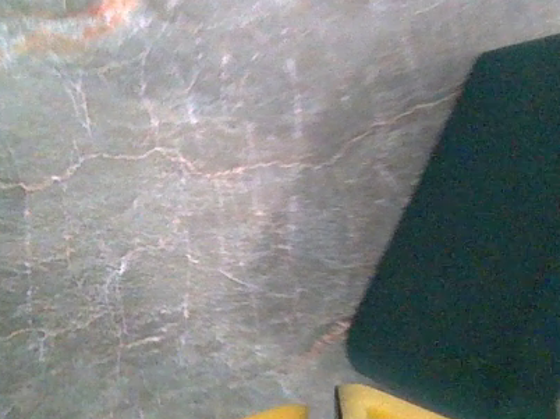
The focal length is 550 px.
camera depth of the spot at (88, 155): 12.7 centimeters
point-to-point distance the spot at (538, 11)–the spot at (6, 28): 18.6 centimeters
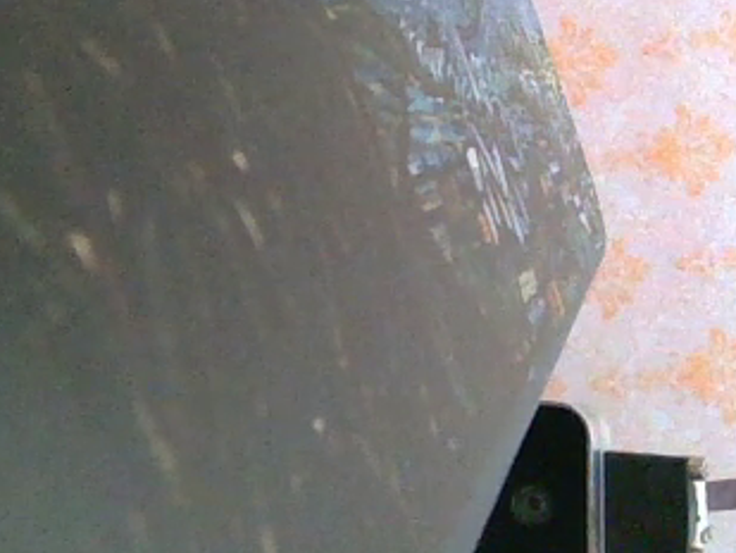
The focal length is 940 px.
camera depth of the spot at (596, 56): 63.7 centimeters
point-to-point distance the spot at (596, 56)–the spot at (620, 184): 8.7 centimeters
